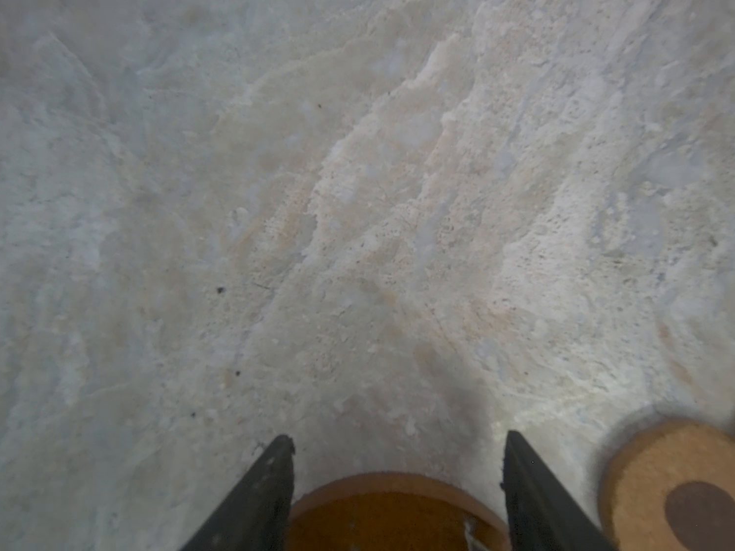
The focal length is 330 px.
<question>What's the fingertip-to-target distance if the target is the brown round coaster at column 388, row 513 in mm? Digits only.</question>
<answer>16</answer>
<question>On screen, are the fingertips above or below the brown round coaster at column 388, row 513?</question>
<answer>above</answer>
